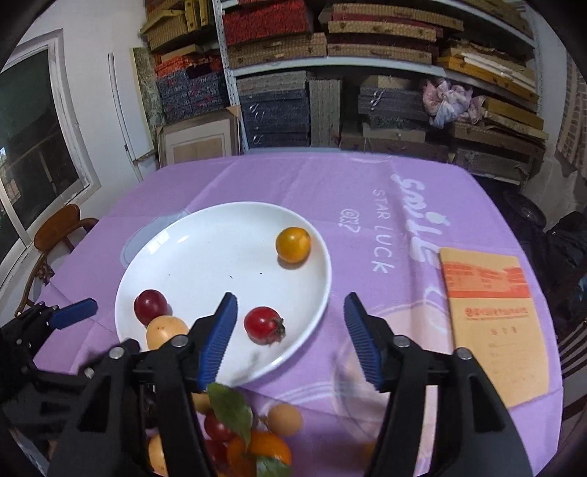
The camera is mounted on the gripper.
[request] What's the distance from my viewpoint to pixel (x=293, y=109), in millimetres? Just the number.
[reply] 1079
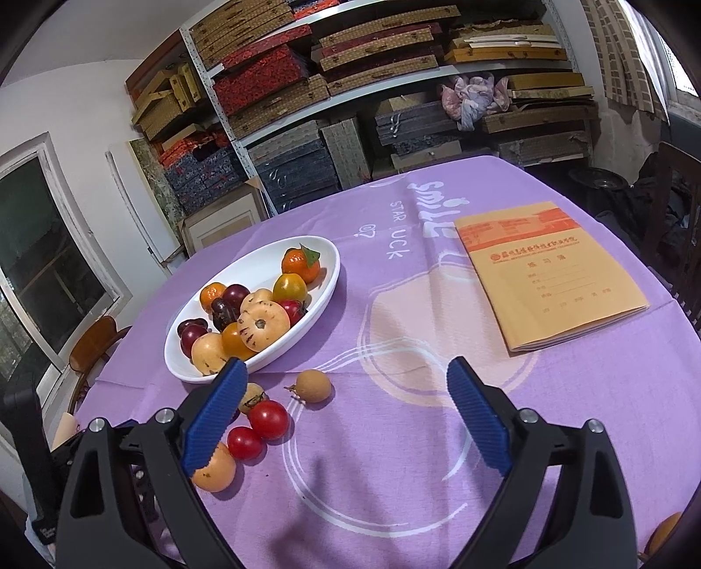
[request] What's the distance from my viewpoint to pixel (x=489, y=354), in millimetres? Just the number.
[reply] 172
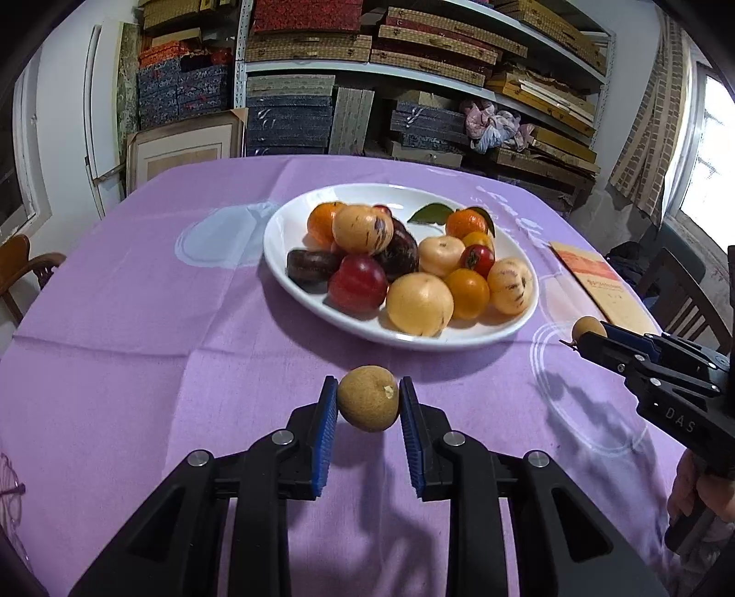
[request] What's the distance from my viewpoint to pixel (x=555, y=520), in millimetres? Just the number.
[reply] 39
